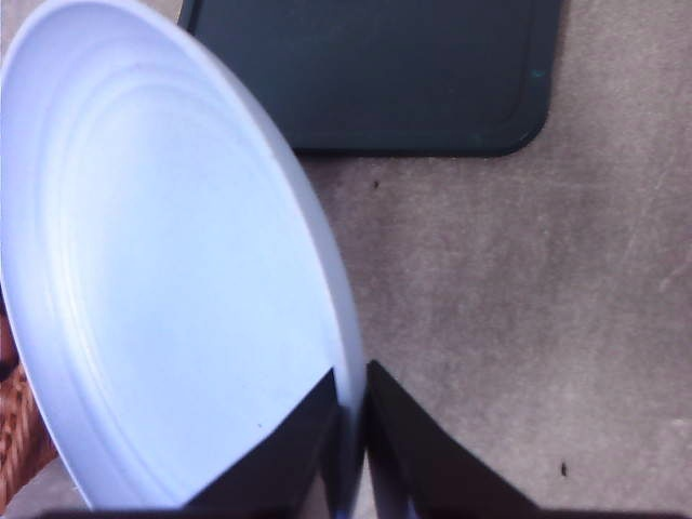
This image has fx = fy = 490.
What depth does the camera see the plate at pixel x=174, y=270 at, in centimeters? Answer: 17.2 cm
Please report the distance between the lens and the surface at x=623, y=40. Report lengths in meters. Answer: 0.231 m
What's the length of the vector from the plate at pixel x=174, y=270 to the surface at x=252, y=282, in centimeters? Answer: 4.5 cm
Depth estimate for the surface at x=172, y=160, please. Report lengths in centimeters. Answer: 15.5 cm
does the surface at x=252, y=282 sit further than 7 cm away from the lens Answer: Yep
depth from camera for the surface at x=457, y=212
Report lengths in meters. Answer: 0.248 m
